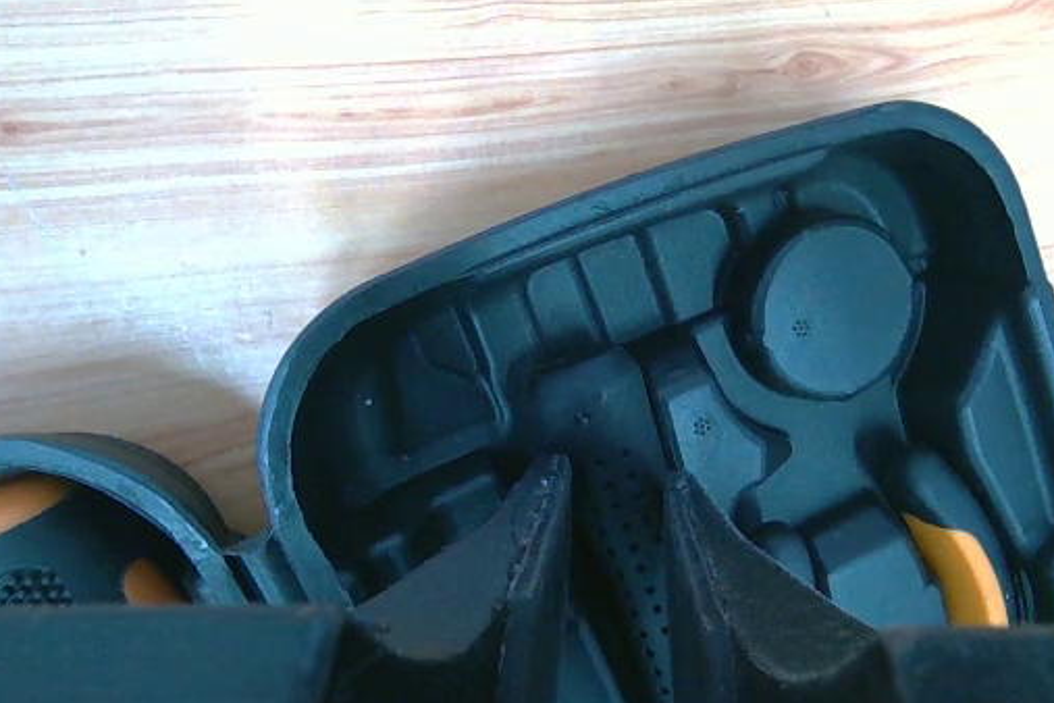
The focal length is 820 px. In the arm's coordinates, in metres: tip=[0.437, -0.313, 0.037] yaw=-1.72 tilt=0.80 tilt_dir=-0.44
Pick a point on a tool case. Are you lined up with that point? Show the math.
Tool case: at (784, 342)
Spot straight below the gripper: (615, 482)
Error right in the picture: about 0.032 m
Error up in the picture: about 0.026 m
Picture right, in the arm's axes = (cos(yaw), sin(yaw)) = (cos(-1.72), sin(-1.72)) = (-0.149, -0.989)
Picture up, in the arm's axes = (-sin(yaw), cos(yaw)) = (0.989, -0.149)
Move = error right * picture right + error up * picture up = 0.032 * (-0.149, -0.989) + 0.026 * (0.989, -0.149) = (0.021, -0.036) m
Target = tip + move = (0.437, -0.313) + (0.021, -0.036) = (0.458, -0.349) m
Length of the move = sqrt(0.021^2 + (-0.036)^2) = 0.042 m
Lined up (within 0.02 m)? 0.042 >= 0.02, so no
